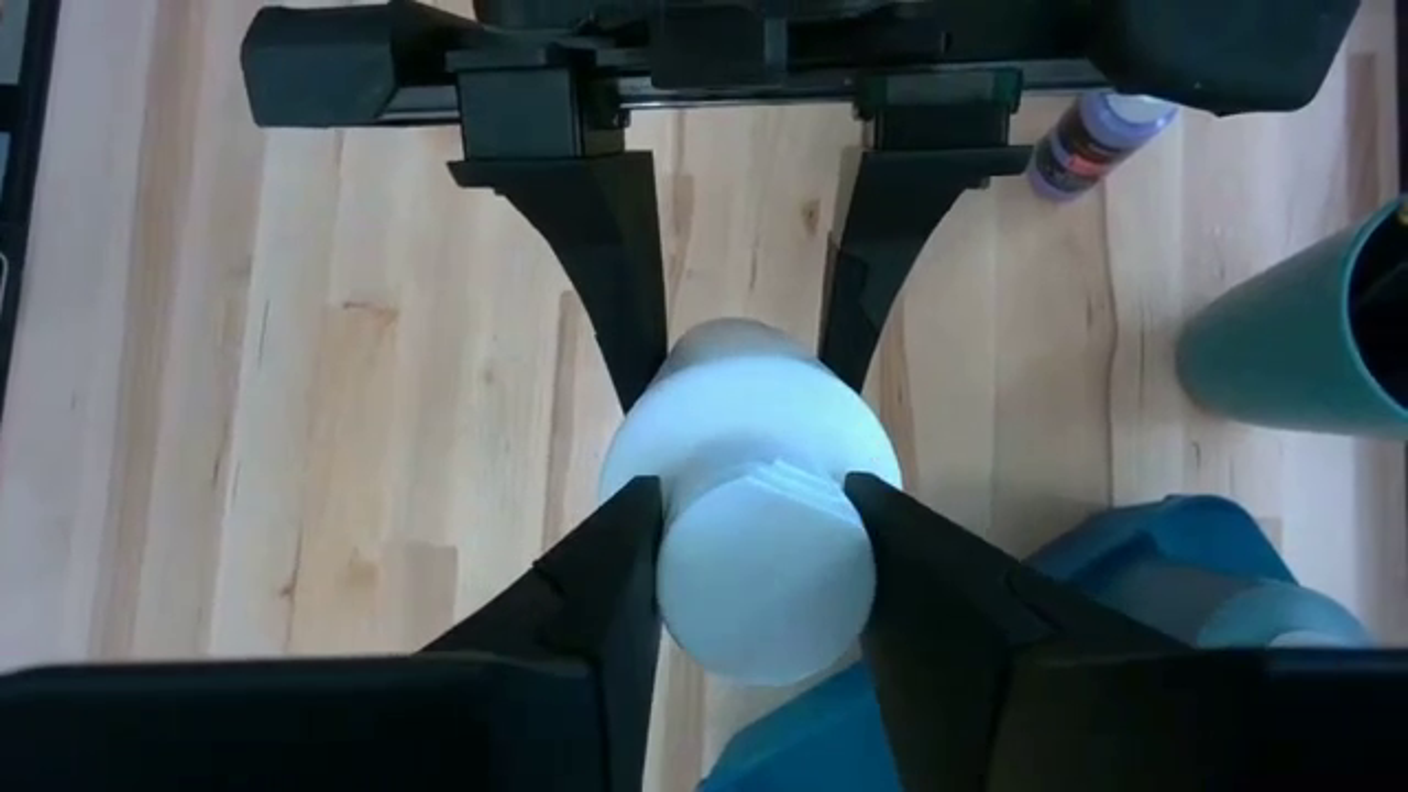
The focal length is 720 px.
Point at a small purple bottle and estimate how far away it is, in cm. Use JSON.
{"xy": [1112, 122], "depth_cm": 28.1}
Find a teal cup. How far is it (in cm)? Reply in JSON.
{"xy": [1292, 350], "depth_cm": 24.7}
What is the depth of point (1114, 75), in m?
0.112
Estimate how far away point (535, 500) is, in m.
0.367
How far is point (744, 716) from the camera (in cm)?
34.7
